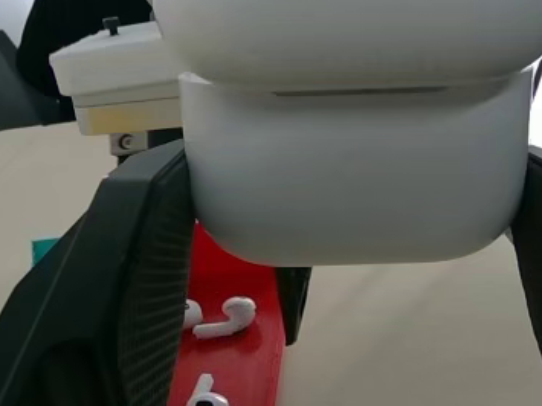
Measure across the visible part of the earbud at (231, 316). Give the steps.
True size ≈ 2.9 cm
Endpoints: (207, 338), (251, 300)
Size in pixels = sqrt((251 - 207)^2 + (338 - 300)^2) = 58 px
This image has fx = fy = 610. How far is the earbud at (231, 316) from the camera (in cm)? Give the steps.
Distance from the camera = focal length * true size / size in pixels = 610 * 2.9 / 58 = 30.5 cm
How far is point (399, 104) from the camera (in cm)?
8.1
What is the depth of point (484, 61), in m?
0.075
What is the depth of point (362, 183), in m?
0.084
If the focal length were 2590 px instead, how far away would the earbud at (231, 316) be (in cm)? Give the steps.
Distance from the camera = focal length * true size / size in pixels = 2590 * 2.9 / 58 = 129.5 cm
